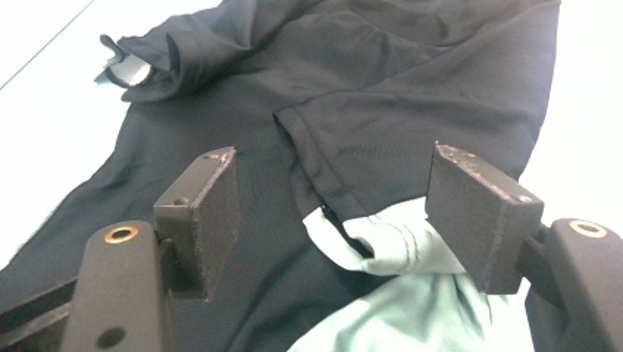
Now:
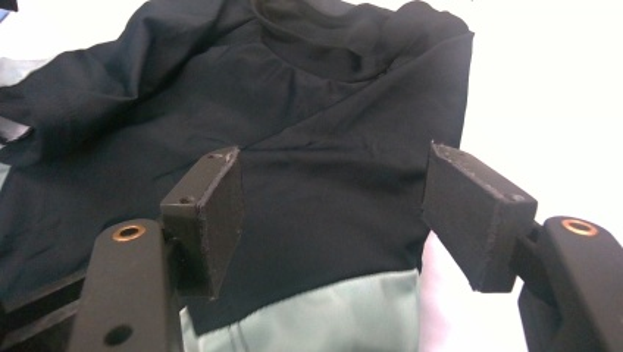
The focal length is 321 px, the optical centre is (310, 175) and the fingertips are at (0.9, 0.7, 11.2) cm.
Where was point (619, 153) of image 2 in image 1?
out of view
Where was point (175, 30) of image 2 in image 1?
out of view
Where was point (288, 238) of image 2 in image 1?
[402, 160]
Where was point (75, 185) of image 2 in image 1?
[189, 122]
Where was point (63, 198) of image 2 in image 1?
[177, 134]
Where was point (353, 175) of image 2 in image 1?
[455, 115]
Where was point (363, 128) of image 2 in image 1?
[458, 79]
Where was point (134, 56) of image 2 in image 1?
[246, 15]
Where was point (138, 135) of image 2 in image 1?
[247, 82]
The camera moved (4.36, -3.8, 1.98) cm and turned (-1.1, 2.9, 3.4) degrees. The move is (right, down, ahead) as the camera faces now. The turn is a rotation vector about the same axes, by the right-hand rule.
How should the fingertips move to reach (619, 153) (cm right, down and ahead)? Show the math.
Same point in image 1: out of view, so can't triangulate
Estimated depth ≈ 14.8 cm
Right of the camera ≈ 14.4 cm
Down from the camera ≈ -1.1 cm
Offset = (right, down, depth) − fingertips = (14.4, -1.1, 14.8) − (0.9, 0.7, 11.2) = (13.5, -1.8, 3.6) cm
Is that point where the fingertips would close? no
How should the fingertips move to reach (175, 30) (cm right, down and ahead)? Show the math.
Same point in image 1: out of view, so can't triangulate
Estimated depth ≈ 20.8 cm
Right of the camera ≈ -8.9 cm
Down from the camera ≈ -9.6 cm
Offset = (right, down, depth) − fingertips = (-8.9, -9.6, 20.8) − (0.9, 0.7, 11.2) = (-9.8, -10.3, 9.6) cm
Is that point where the fingertips would close? no
